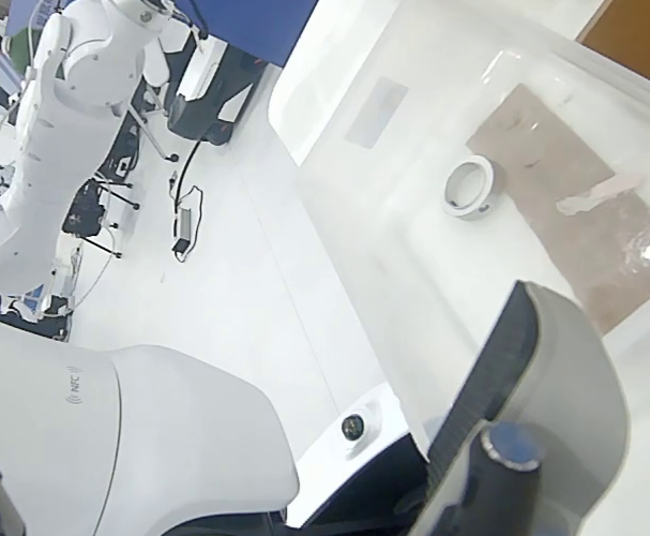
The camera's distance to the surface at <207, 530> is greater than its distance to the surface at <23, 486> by 99 mm.
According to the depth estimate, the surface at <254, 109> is 2640 mm from the camera.
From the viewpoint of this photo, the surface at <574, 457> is 88 mm away.
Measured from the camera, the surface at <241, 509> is 433 mm away.
